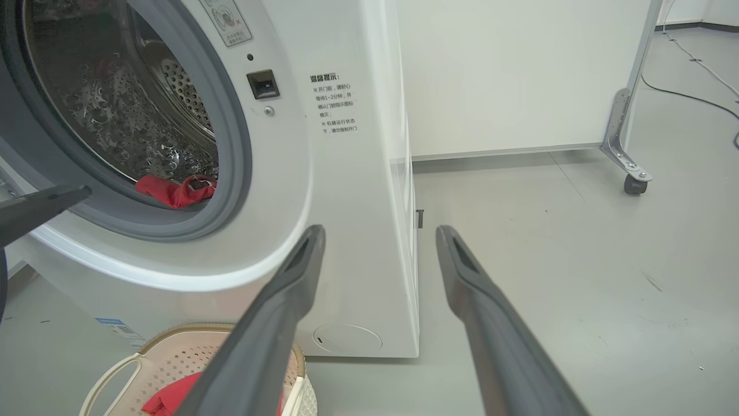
Is the camera closer to the spot at column 327, row 107 than to the crumpled red cloth seen at column 172, row 190?
Answer: yes
Is the camera closer to the big white front-loading washing machine seen at column 346, row 190 than to the cream perforated plastic basket seen at column 167, row 358?
Answer: yes
Is the camera closer to the spot at column 623, row 182 than to the spot at column 547, row 163?
Answer: yes
